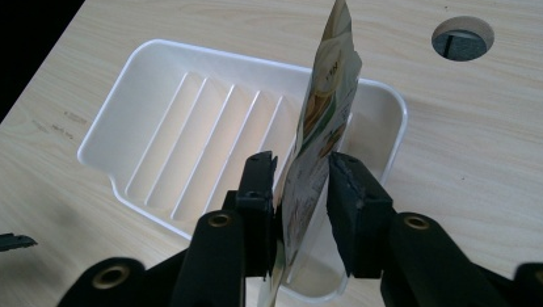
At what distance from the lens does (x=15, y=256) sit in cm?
34.7

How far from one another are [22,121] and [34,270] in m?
0.23

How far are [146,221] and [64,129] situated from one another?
0.20m

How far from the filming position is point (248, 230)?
0.07 metres

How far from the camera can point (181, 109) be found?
0.855 ft

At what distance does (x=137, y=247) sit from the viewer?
0.30m

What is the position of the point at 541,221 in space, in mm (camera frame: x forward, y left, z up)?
(201, -192, -48)

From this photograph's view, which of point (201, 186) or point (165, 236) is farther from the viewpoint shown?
point (165, 236)

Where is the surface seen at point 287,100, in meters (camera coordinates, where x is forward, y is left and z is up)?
(0.231, -0.013, 0.043)

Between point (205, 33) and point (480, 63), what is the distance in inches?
11.81

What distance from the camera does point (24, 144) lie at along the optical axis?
15.96 inches

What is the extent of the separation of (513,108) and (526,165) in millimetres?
48

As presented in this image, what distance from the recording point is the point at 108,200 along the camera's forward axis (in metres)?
0.33

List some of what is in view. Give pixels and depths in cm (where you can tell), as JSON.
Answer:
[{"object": "packet", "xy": [321, 108]}, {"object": "tray", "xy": [159, 95], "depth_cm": 27.0}]

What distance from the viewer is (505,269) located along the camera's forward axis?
0.20 metres

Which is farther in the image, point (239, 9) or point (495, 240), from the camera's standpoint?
point (239, 9)

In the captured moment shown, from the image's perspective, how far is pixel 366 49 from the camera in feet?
0.94

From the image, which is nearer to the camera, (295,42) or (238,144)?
(238,144)
